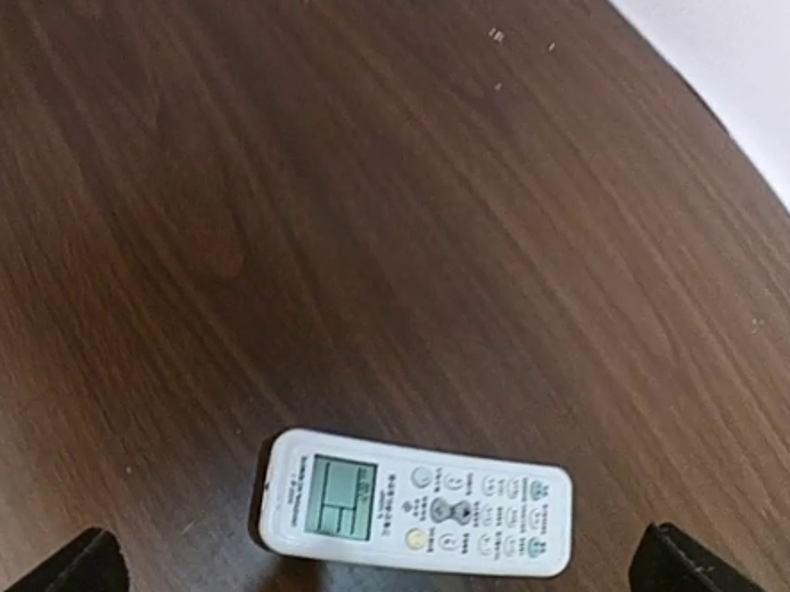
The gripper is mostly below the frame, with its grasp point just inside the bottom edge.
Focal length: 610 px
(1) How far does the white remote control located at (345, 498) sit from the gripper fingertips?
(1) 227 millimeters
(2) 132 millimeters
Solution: 2
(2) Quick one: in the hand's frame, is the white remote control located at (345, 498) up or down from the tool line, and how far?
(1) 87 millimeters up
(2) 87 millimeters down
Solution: 2
